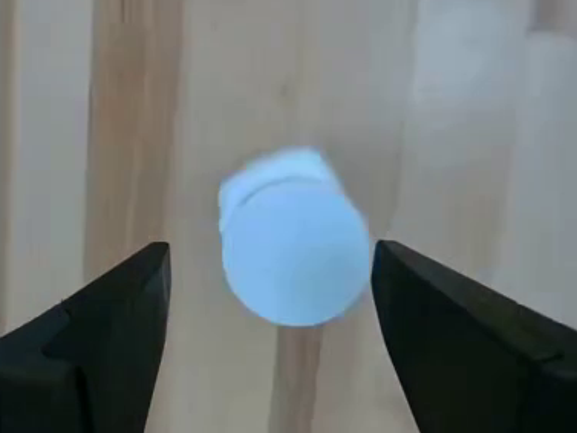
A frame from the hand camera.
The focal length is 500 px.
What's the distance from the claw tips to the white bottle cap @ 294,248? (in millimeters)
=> About 20 millimeters.
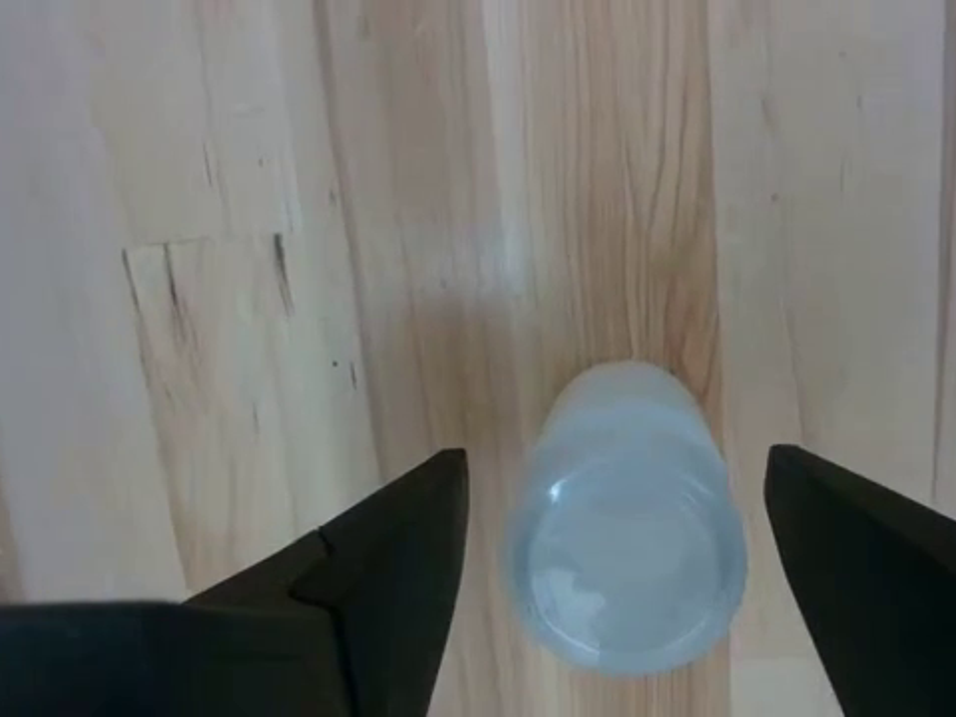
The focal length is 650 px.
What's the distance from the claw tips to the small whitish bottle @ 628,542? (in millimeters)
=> About 31 millimeters.
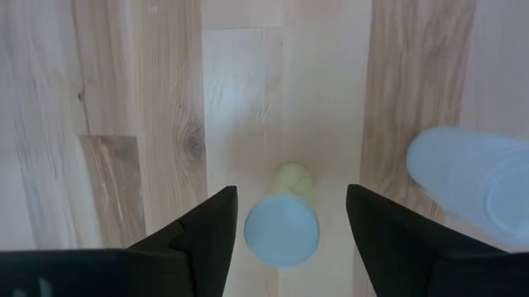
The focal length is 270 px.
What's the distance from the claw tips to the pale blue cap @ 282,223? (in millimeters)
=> About 21 millimeters.
